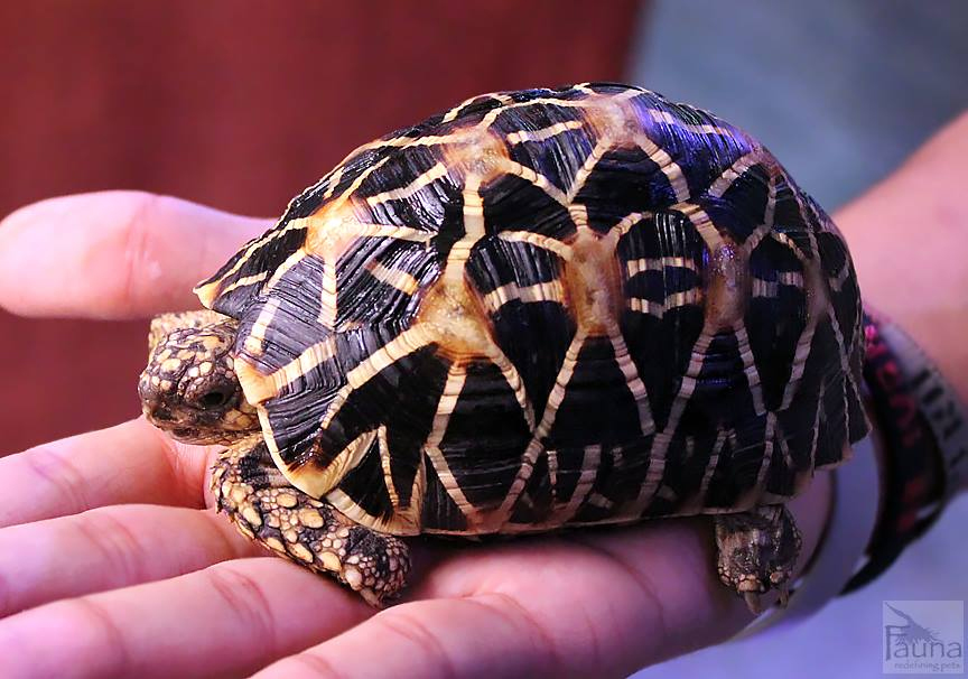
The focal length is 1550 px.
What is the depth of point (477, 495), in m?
0.272
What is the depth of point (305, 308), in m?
0.273
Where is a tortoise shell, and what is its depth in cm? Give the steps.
Location: (550, 322)
Edges: (205, 304), (859, 308)
Apparent size = sqrt((859 - 205)^2 + (308 - 304)^2) = 654 px
True size: about 11.5 cm
Depth = focal length * true size / apparent size = 1550 * 11.5 / 654 = 27.3 cm
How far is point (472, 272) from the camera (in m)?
0.266
